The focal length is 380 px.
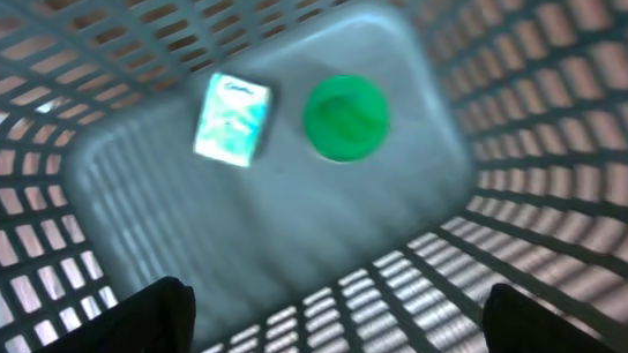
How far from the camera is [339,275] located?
363 mm

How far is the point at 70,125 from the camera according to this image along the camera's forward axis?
0.33 meters

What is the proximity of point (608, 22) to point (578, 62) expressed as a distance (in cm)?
3.0

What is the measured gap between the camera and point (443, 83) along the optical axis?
35.2 cm

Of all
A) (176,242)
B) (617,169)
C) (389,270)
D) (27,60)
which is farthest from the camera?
(176,242)

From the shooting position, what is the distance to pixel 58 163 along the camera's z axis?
1.117 feet

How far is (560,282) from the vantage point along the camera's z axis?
203 mm

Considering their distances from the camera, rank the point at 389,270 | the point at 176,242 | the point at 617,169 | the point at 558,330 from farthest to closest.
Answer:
the point at 176,242 > the point at 389,270 > the point at 617,169 > the point at 558,330

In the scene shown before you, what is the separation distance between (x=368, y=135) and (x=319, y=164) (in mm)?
96

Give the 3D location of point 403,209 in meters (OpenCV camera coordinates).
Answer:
(0.089, 0.033, 0.370)

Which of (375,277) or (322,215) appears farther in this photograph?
(322,215)

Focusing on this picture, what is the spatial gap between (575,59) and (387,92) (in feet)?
0.59

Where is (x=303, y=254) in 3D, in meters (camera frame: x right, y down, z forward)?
(-0.010, 0.075, 0.367)

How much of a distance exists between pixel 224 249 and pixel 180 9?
21.4 cm

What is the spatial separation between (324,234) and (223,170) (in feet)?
0.38

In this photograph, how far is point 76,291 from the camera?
12.25 inches

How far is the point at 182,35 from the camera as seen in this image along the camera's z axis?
284 millimetres

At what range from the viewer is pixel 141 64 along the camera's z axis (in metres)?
0.30

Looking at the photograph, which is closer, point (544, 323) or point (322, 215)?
point (544, 323)

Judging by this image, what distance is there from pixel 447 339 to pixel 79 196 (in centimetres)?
33.3

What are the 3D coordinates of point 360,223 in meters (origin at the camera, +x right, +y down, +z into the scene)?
(0.046, 0.046, 0.369)

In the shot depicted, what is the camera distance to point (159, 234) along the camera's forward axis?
14.32 inches

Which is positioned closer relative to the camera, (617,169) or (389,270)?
(617,169)
